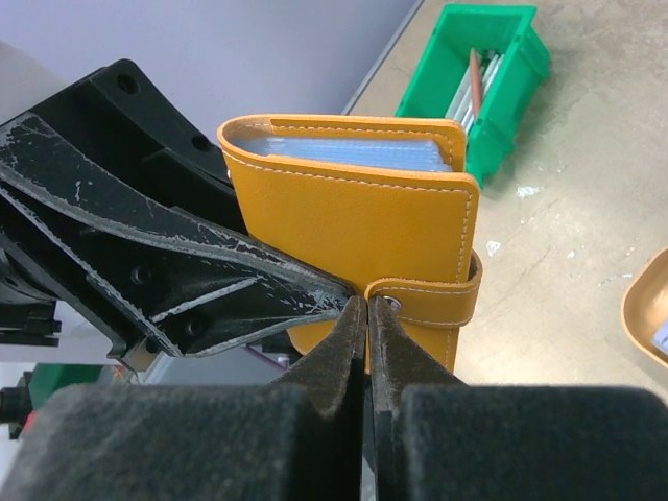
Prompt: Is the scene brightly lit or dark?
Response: Brightly lit

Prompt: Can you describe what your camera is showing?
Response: A black gripper is up against a yellow-orange stitched holder with pale contents, above a light surface with a green container and part of a tan dish-like object behind it.

Prompt: Give me the range from the camera to the strap at (424, 299).
Response: 0.139 m

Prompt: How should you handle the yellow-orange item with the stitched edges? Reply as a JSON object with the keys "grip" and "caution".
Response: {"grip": "hold it gently but firmly across its sides", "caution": "keep it upright so the contents don't slide out of the open top"}

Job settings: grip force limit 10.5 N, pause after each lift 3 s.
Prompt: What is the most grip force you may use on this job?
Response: 10.5 N

